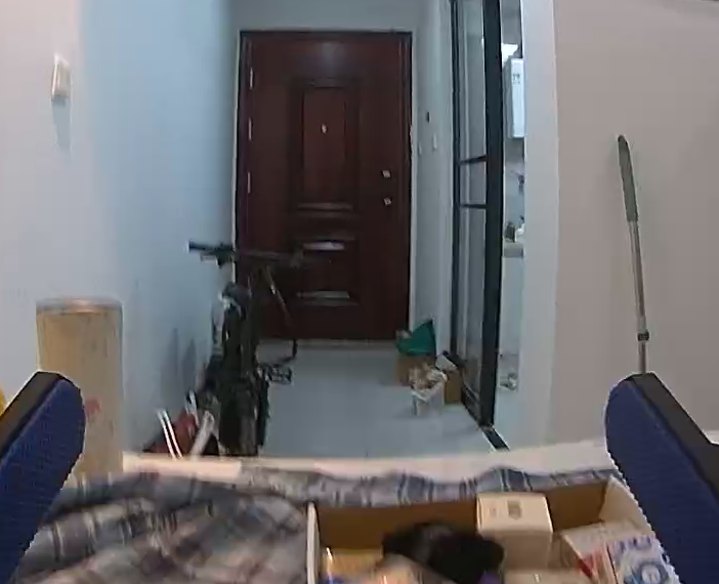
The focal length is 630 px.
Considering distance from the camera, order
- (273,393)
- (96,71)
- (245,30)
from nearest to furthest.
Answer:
(96,71) < (273,393) < (245,30)

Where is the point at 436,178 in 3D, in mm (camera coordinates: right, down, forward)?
(464, -670, 3704)

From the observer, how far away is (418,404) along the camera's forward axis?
304.2cm

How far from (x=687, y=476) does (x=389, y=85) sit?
14.298 ft

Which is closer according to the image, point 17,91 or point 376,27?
point 17,91

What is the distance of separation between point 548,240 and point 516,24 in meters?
1.280

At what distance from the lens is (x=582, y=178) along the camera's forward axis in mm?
1616

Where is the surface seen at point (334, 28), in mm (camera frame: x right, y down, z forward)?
(-172, -1818, 4091)

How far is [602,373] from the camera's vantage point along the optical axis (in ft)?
5.504

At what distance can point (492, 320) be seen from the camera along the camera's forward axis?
2.757 metres

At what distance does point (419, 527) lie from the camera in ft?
1.235

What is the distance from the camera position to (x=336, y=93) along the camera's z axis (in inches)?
164.61

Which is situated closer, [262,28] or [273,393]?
[273,393]

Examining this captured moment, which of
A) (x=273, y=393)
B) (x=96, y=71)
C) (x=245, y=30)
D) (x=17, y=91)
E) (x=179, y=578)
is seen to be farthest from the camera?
(x=245, y=30)

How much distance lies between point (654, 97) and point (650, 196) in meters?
0.284

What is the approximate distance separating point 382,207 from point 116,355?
151.72 inches

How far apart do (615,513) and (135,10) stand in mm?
1940

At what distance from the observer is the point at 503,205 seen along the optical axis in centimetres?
264.0

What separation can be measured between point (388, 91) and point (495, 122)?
176.4cm

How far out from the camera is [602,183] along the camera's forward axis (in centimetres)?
162.0

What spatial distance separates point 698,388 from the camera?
1702 millimetres

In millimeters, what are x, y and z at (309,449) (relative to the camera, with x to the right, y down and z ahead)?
(-202, 659, 2569)
